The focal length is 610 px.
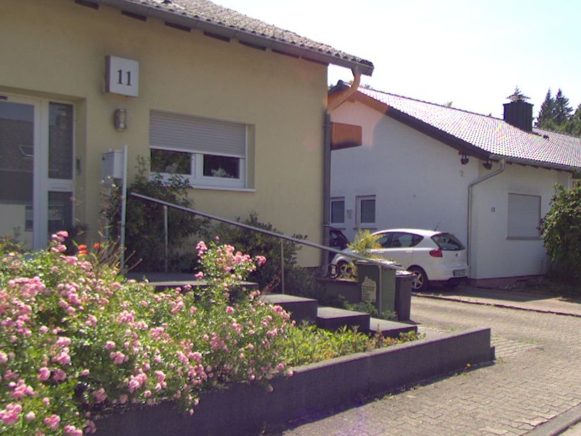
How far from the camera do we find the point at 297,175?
977 centimetres

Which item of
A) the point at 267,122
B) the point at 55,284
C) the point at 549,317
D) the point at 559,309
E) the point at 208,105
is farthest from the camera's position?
the point at 559,309

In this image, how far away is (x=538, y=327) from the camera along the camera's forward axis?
32.9ft

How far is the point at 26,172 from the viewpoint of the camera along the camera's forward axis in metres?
7.65

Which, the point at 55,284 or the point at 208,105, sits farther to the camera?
the point at 208,105

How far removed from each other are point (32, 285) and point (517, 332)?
7.70 metres

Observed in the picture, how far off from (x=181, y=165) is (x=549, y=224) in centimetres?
1149

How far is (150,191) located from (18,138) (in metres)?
1.71

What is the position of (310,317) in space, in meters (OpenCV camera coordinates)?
(0.21, 0.98, 6.22)

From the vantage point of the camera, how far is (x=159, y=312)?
15.8 feet

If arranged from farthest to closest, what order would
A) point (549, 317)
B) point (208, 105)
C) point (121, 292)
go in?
point (549, 317)
point (208, 105)
point (121, 292)

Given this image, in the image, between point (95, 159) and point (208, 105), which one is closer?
point (95, 159)

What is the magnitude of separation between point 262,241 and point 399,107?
11391mm

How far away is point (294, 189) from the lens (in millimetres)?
9729

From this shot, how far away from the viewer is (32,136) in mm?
7607

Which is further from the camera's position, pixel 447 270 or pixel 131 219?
pixel 447 270

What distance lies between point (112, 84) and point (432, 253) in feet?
32.9

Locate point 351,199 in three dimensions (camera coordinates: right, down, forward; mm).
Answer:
(2113, -599, 21023)

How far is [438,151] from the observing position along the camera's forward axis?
18.2 m

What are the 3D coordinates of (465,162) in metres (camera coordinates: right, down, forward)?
(4.92, -1.51, 17.11)

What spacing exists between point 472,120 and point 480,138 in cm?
447

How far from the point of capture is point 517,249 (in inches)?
717

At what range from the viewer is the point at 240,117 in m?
9.07
